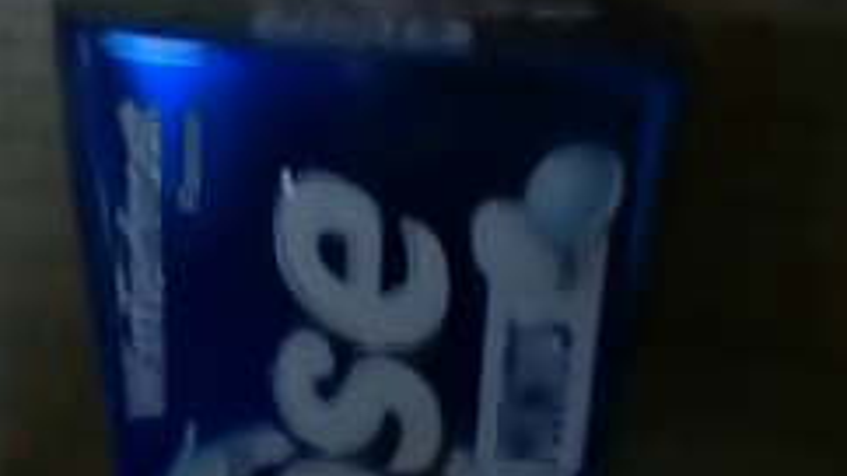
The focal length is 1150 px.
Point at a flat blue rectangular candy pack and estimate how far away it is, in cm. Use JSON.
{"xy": [365, 369], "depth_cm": 7.1}
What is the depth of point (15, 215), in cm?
9.4
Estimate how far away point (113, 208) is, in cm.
6.9
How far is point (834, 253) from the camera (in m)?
0.092
